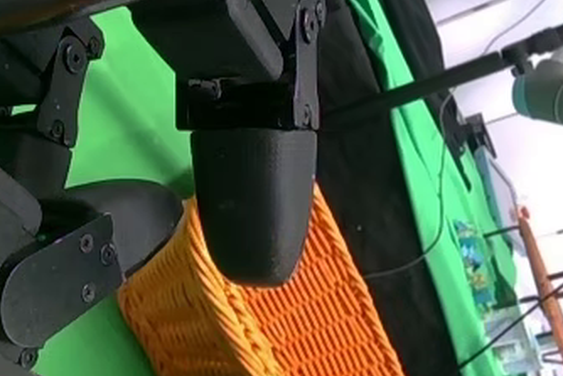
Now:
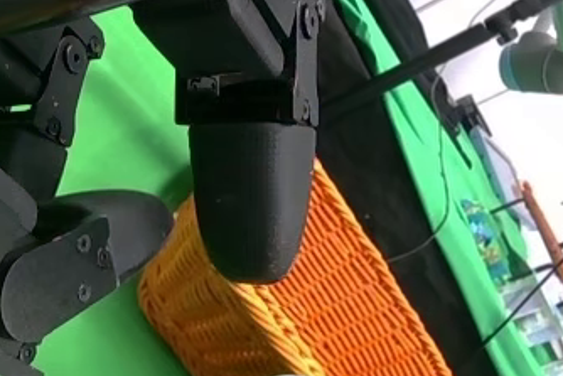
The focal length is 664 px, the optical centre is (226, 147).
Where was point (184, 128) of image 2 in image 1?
[186, 134]
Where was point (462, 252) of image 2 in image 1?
[450, 274]
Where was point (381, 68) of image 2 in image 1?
[392, 82]
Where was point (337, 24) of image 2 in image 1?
[354, 34]
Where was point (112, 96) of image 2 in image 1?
[111, 97]
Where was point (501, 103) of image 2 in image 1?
[510, 125]
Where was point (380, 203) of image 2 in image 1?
[374, 216]
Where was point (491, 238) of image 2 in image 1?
[480, 263]
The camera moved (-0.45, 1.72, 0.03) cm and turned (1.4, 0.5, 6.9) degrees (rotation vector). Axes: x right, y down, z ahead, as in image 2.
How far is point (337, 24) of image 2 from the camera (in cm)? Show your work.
In image 1: (354, 34)
Lens distortion: small
Corrected for the turn = (354, 34) rotated by (-1.4, -0.5, -6.9) degrees = (334, 37)
Shift in y = 37 − 24 = 13 px
Pixels from centre = 37 − 147 = -110 px
Depth = (focal length × move down − pixels from centre × move ahead) / shift = (664 × 1.72 − (-110) × 0.03) / 13 = (1142.08 − (-3.3)) / 13 = 1145.38 / 13 = 88.1 cm
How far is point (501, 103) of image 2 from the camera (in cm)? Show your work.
In image 1: (510, 125)
Lens distortion: small
Corrected for the turn = (510, 125) rotated by (-1.4, -0.5, -6.9) degrees = (499, 108)
Shift in y = 108 − 103 = 5 px, too small to triangulate
Depth by eye ≈ 205.8 cm
